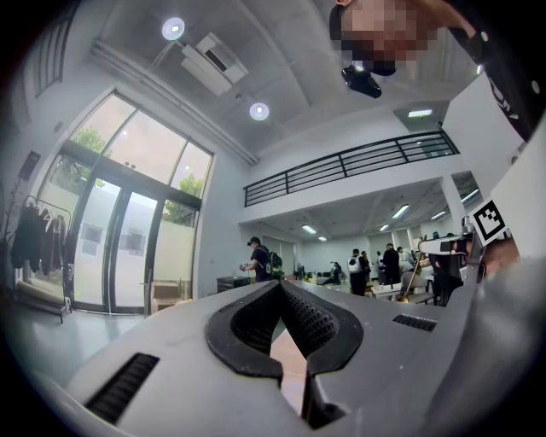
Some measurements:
Pixel (185, 212) is at a depth of 2.71 m.
From the lens, pixel (276, 262) is about 2.26 m away.
The straight-line distance between pixel (276, 262) and pixel (259, 264) is 0.31 m.
